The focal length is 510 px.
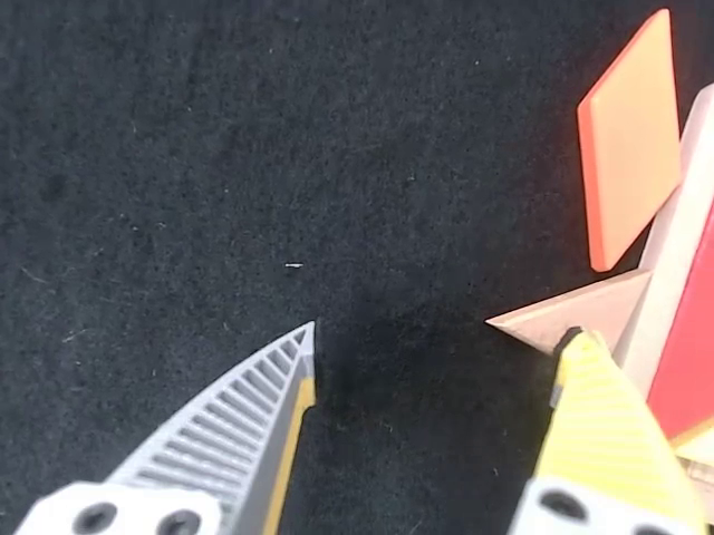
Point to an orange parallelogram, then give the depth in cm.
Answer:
(632, 135), 14.3 cm

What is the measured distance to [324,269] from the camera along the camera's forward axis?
14.3cm

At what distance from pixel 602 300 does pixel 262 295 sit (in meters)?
0.10

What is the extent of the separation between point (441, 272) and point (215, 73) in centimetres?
8.4

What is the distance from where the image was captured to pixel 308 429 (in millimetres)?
143

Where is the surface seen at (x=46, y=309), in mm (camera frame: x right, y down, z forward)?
(-81, 13, 138)

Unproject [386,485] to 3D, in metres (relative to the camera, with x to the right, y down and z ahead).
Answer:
(0.012, 0.064, 0.144)

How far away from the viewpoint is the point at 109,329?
13.9cm

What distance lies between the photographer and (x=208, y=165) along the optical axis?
141 millimetres

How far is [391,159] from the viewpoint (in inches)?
5.70

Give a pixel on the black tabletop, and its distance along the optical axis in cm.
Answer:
[223, 135], 14.2 cm

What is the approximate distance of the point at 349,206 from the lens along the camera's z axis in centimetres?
14.4

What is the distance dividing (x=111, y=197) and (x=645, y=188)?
15.0cm

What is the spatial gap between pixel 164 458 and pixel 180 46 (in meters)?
0.11

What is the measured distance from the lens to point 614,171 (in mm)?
143

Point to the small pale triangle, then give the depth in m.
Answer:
(581,311), 0.144 m

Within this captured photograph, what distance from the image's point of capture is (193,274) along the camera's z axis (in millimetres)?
141
